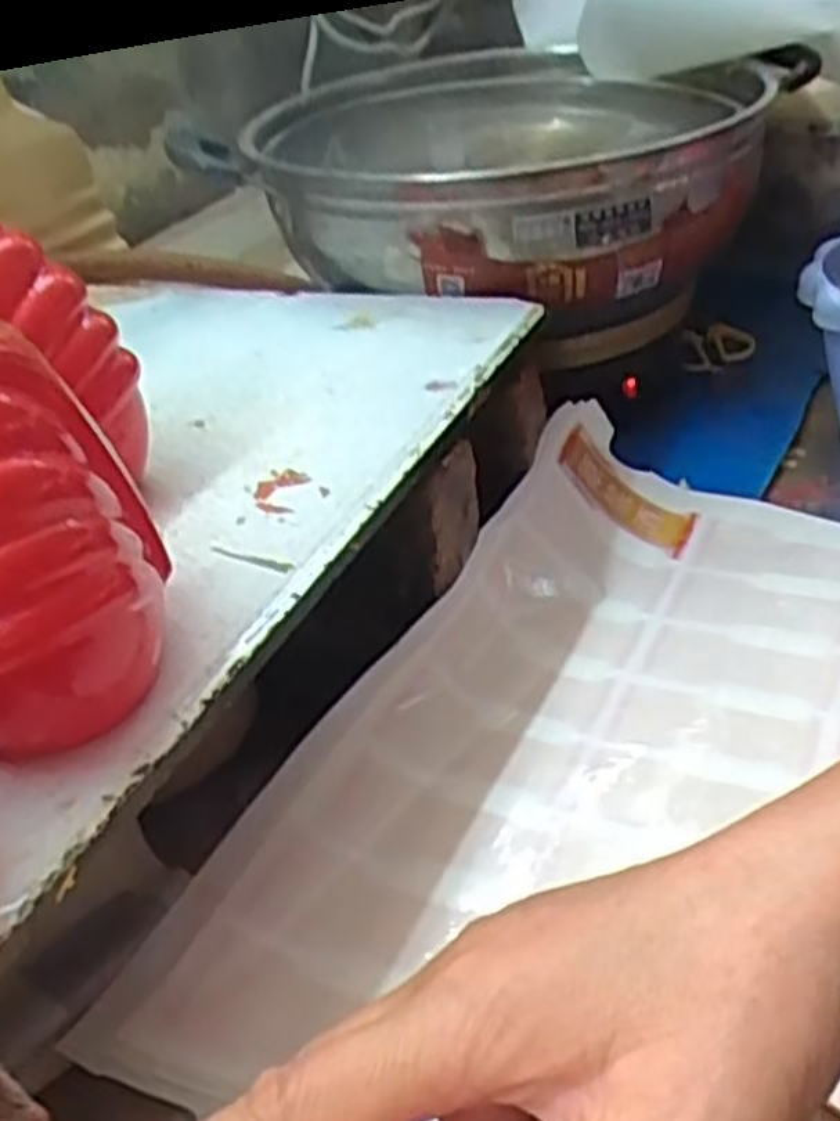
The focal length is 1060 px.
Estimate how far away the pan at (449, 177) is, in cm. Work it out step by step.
Edge pixels: (162, 140), (765, 132)
Actual size ≈ 39.6 cm
Apparent size = √((765 − 162)² + (140 − 132)²) = 603 px
Distance = focal length × actual size / apparent size = 1060 × 39.6 / 603 = 69.6 cm
